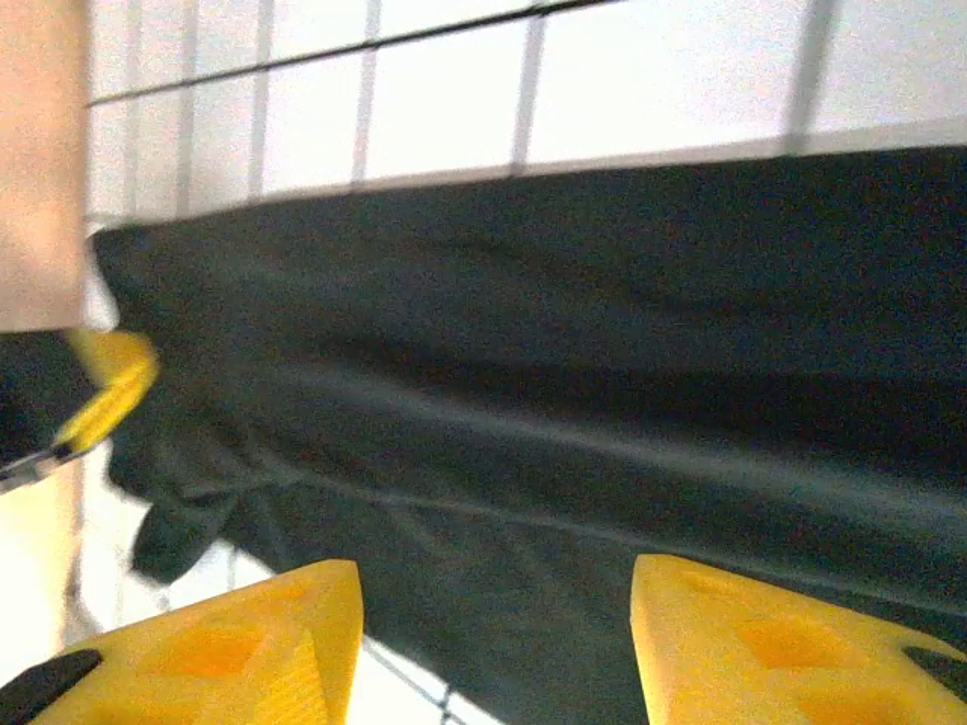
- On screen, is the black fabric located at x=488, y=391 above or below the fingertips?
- Above
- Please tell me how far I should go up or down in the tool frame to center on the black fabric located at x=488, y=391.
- Down by 1.8 inches
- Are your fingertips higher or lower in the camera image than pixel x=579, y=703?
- Higher
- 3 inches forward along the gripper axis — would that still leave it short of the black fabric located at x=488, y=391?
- Yes
